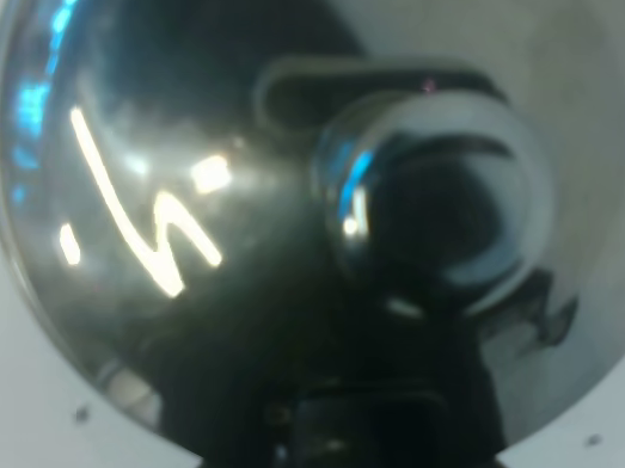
measured depth of point (93, 457) ... 0.274 meters.
measured depth of point (596, 466) ... 0.292 meters.
measured depth of point (145, 460) ... 0.275 meters.
measured depth of point (614, 419) ... 0.291 meters.
measured depth of point (121, 425) ... 0.270 meters.
